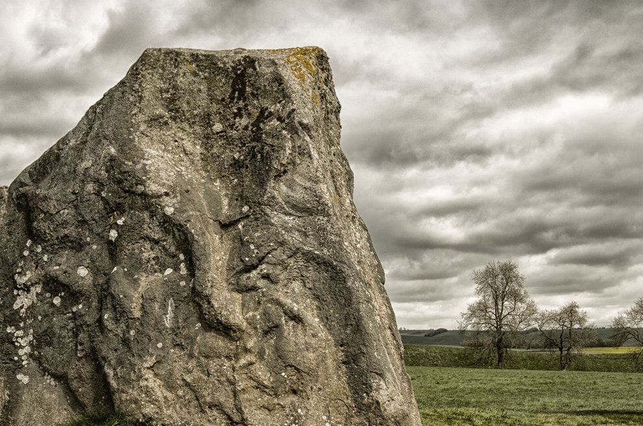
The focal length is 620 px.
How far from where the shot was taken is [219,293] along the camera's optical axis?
960cm

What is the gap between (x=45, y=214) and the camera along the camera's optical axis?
34.3 feet

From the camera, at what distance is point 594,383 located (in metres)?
26.2

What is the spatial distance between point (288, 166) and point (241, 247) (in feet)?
4.95

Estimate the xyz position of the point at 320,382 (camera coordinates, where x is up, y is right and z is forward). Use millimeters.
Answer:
(-2584, -22, 9167)

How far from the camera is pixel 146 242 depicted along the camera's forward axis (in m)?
9.95

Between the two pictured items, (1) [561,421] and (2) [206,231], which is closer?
(2) [206,231]

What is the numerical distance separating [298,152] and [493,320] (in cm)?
4226

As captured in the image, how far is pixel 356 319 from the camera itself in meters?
9.40

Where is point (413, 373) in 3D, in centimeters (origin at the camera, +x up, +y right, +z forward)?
(-885, 505, 3309)

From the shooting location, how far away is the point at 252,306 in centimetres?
958

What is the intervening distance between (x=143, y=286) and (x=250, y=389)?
236cm

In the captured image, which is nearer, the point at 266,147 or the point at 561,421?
the point at 266,147

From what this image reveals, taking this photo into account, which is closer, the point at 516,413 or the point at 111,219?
the point at 111,219

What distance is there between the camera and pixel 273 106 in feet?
34.4

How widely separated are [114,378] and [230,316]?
2.06m

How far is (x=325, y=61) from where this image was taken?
1169 centimetres

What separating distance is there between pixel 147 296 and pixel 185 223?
1292mm

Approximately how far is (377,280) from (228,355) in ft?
10.2

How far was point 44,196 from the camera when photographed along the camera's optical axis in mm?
10502

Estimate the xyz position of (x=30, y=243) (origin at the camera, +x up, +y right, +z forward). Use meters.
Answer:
(-0.54, -4.86, 10.47)
